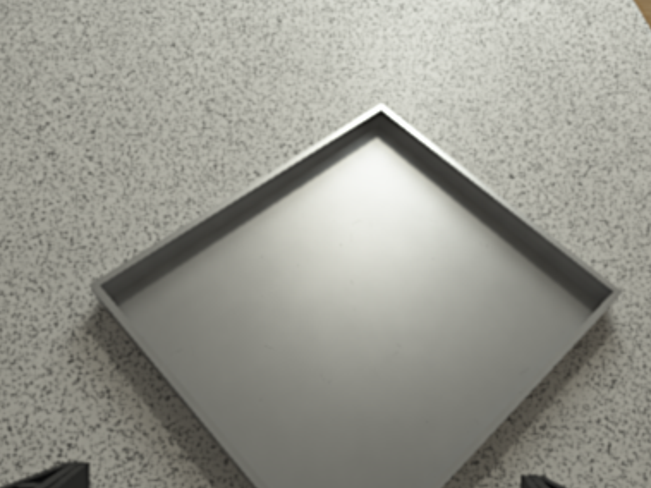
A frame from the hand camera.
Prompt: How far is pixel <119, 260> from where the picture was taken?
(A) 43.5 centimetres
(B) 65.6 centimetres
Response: (A) 43.5 centimetres

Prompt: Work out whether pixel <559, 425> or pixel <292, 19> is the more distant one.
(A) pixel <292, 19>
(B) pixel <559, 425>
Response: (A) pixel <292, 19>

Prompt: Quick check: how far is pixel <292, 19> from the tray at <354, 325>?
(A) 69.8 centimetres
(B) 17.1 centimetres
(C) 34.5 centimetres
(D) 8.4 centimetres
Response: (C) 34.5 centimetres

